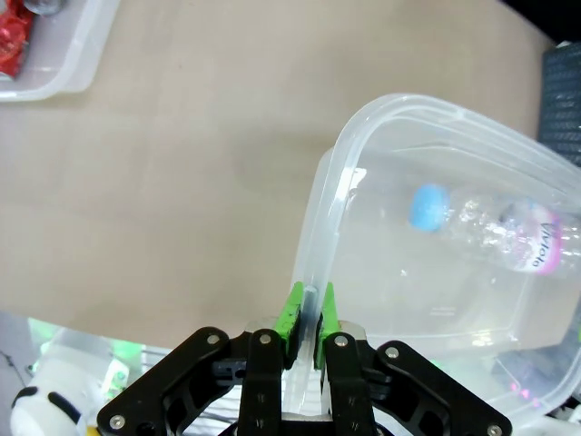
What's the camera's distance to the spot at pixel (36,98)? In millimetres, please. Maybe 292 mm.
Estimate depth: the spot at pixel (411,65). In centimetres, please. Maybe 36.8 cm.
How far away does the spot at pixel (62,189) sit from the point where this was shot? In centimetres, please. That's 32.2 cm.
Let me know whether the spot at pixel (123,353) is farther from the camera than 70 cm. No.
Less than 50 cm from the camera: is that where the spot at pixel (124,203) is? Yes.
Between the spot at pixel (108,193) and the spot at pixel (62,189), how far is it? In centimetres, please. Estimated: 6.4 cm.
